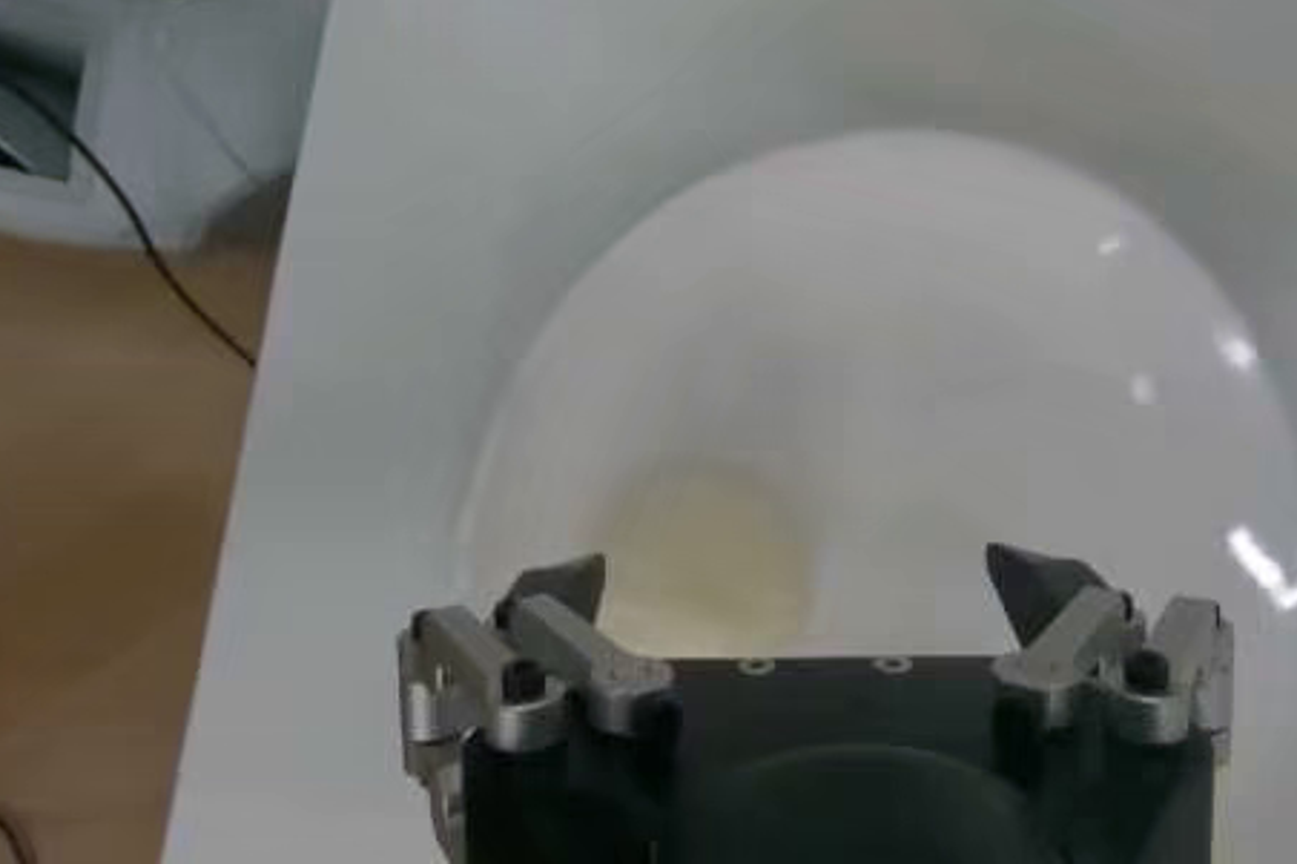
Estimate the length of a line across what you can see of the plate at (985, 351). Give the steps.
Real span: about 28.7 cm
Edges: (524, 359), (1295, 460)
Span in pixels = sqrt((1295 - 524)^2 + (460 - 359)^2) = 778 px
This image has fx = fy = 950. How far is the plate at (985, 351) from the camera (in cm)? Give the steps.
Distance from the camera = focal length * real span / span in pixels = 950 * 28.7 / 778 = 35.0 cm
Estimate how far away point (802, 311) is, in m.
0.340
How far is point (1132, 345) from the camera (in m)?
0.354
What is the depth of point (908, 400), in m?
0.350
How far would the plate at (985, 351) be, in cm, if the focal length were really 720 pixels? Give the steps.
Distance from the camera = focal length * real span / span in pixels = 720 * 28.7 / 778 = 26.6 cm
